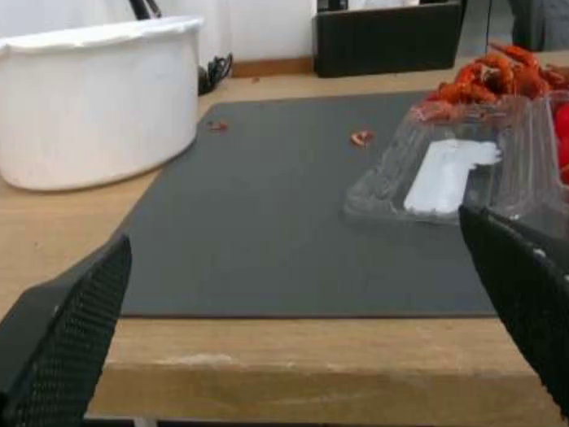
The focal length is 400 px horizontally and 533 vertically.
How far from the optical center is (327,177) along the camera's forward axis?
0.31 m

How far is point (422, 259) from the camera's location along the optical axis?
21.2 cm

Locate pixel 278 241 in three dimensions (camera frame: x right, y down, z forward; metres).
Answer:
(-0.004, 0.012, 0.237)

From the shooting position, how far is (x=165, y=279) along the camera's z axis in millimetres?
211

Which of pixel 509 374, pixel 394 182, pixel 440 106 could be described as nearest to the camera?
pixel 509 374

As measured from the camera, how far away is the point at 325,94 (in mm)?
565

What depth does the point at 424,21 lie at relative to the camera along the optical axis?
64.0cm

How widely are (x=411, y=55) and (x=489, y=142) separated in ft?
1.19

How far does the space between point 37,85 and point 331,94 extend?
385mm

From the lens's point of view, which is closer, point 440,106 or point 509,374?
point 509,374

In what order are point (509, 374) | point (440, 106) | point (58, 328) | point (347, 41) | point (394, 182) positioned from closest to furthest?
1. point (58, 328)
2. point (509, 374)
3. point (394, 182)
4. point (440, 106)
5. point (347, 41)

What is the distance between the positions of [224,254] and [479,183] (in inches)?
6.78

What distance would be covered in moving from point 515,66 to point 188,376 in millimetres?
403

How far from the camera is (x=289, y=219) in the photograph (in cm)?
25.7

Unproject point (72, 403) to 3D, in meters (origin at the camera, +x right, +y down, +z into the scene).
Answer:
(-0.048, 0.032, 0.087)

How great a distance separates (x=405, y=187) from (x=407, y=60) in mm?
436

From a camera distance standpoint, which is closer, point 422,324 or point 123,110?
point 422,324

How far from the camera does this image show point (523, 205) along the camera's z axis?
22.3 centimetres

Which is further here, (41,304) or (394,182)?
(394,182)

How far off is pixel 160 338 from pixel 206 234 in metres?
0.08

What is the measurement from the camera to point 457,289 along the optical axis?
0.19 m

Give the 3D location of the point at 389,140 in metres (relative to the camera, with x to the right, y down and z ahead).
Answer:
(0.095, -0.050, 0.370)

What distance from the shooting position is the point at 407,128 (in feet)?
1.23
